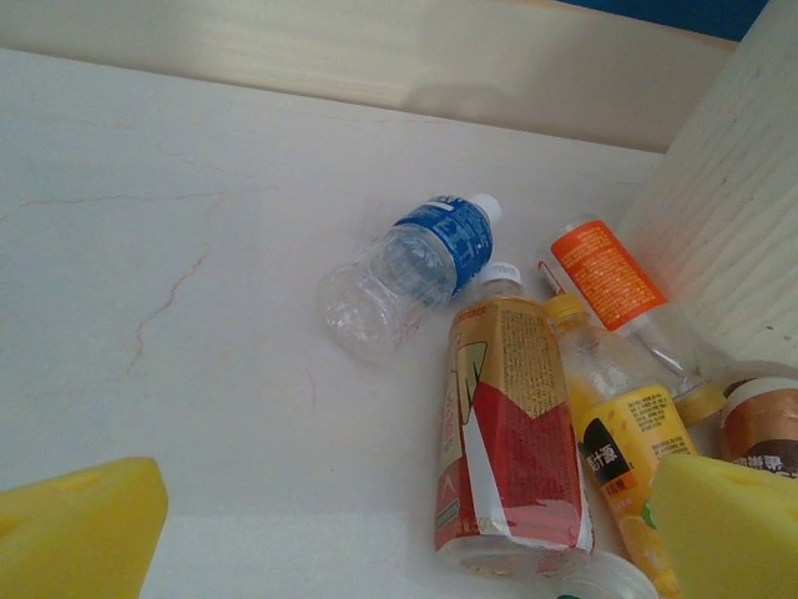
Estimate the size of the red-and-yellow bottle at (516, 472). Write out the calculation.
True span: about 14.6 cm
Endpoints: (511, 575), (526, 298)
Span in pixels = sqrt((526 - 511)^2 + (575 - 298)^2) = 277 px
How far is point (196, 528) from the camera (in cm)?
23.8
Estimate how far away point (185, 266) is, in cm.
33.0
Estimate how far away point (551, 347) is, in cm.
27.6
